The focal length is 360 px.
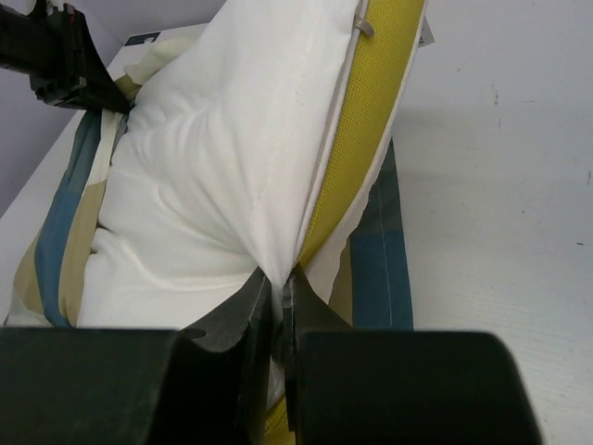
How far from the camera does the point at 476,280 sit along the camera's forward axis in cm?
32.5

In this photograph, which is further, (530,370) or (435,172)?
(435,172)

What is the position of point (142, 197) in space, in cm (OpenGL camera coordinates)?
(-13.0, 2.5, -30.3)

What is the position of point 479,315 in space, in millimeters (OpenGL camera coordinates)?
(158, -75, -311)

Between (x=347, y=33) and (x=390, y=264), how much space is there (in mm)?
249

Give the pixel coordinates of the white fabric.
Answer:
(205, 167)

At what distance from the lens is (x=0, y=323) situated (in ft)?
1.78

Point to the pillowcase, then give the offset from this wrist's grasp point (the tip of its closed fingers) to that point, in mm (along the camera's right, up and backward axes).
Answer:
[380,269], offset (87, -23, -201)

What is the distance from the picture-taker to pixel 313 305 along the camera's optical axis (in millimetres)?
94

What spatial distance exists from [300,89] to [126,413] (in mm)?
140

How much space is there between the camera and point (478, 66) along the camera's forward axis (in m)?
0.44

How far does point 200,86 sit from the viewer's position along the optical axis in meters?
0.28

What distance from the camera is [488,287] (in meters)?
0.32

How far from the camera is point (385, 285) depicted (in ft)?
1.12

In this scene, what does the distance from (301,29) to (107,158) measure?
1.029ft

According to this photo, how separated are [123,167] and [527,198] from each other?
38.9 cm

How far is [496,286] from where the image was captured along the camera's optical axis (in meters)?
0.32

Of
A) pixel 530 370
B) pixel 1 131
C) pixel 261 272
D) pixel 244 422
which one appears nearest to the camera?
pixel 244 422

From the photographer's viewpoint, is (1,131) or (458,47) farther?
(1,131)
